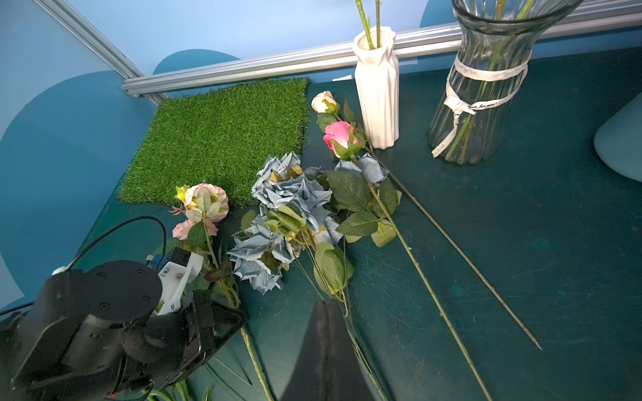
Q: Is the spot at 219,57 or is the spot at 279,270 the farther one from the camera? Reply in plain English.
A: Of the pair the spot at 219,57 and the spot at 279,270, the one farther out is the spot at 219,57.
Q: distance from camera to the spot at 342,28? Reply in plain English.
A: From the viewpoint of this photo, the spot at 342,28 is 42.6 cm away.
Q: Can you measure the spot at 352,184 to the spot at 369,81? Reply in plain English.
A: The spot at 352,184 and the spot at 369,81 are 12.8 cm apart.
